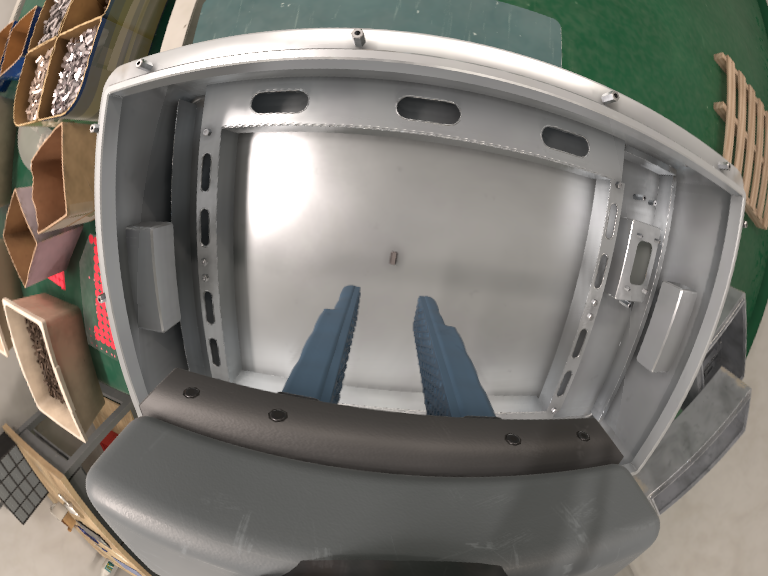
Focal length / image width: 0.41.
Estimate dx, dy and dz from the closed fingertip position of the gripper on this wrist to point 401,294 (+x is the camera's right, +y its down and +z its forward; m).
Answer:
(0.018, -0.006, 0.154)

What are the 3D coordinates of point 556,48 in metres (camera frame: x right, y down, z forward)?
(0.210, -0.291, 0.262)

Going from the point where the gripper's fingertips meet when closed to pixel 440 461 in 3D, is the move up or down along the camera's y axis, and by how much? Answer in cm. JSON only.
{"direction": "down", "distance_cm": 2.5}

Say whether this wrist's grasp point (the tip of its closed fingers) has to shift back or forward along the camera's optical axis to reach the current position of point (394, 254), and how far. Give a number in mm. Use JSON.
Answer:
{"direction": "forward", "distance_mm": 132}

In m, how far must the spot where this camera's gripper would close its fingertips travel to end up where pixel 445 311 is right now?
0.17

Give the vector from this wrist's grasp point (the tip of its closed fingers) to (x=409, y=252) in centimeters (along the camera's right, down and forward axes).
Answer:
(2.6, -5.2, 13.8)

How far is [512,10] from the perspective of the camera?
0.818ft

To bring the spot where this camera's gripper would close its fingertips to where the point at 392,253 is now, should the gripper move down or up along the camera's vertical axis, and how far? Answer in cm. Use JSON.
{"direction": "up", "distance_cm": 5.1}

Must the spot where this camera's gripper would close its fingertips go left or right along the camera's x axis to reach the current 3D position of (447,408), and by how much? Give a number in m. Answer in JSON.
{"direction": "right", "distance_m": 0.019}

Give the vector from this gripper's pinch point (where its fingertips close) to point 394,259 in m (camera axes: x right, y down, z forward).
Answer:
(0.009, -0.044, 0.134)

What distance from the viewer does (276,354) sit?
39.0 cm

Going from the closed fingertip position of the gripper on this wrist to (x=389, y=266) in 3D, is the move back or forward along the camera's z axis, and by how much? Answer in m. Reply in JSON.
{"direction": "forward", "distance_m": 0.143}

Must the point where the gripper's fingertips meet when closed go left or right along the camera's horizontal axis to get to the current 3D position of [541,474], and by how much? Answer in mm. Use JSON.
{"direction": "right", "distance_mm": 34}

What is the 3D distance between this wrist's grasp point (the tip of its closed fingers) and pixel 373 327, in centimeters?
17.1

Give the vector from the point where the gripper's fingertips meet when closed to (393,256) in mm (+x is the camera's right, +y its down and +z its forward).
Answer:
(8, -47, 133)

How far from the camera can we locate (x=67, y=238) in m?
0.35

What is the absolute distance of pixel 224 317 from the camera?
1.114ft

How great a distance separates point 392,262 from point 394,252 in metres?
0.01
